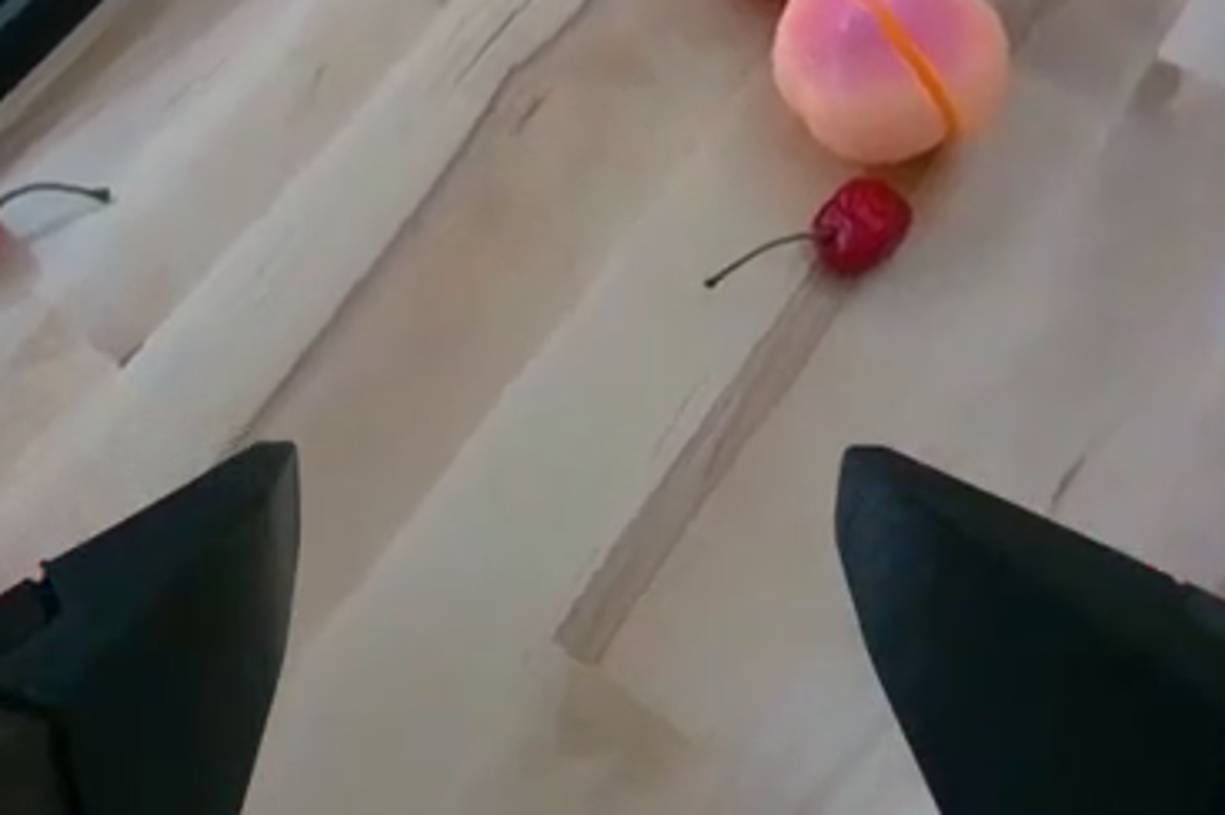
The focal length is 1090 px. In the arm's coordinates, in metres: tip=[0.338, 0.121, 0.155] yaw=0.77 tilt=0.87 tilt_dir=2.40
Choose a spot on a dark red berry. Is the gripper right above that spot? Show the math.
Dark red berry: pixel (859, 222)
Where the gripper would land: (576, 724)
Gap right in the picture ≈ 0.075 m
Gap up in the picture ≈ 0.112 m
Picture right, in the arm's axes = (cos(yaw), sin(yaw)) = (cos(0.77), sin(0.77)) = (0.718, 0.696)
Picture up, in the arm's axes = (-sin(yaw), cos(yaw)) = (-0.696, 0.718)
Move = gap right × picture right + gap up × picture up = 0.075 × (0.718, 0.696) + 0.112 × (-0.696, 0.718) = (-0.024, 0.133) m
Goal = tip + move = (0.338, 0.121) + (-0.024, 0.133) = (0.314, 0.254) m
Length of the move = √((-0.024)² + 0.133²) = 0.135 m
Lined up (within 0.02 m)? 0.135 ≥ 0.02, so no
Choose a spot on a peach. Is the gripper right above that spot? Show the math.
Peach: pixel (889, 38)
Where the gripper would land: (576, 724)
Gap right in the picture ≈ 0.082 m
Gap up in the picture ≈ 0.143 m
Picture right, in the arm's axes = (cos(yaw), sin(yaw)) = (cos(0.77), sin(0.77)) = (0.718, 0.696)
Picture up, in the arm's axes = (-sin(yaw), cos(yaw)) = (-0.696, 0.718)
Move = gap right × picture right + gap up × picture up = 0.082 × (0.718, 0.696) + 0.143 × (-0.696, 0.718) = (-0.041, 0.160) m
Goal = tip + move = (0.338, 0.121) + (-0.041, 0.160) = (0.297, 0.281) m
Length of the move = √((-0.041)² + 0.160²) = 0.165 m
Lined up (within 0.02 m)? 0.165 ≥ 0.02, so no
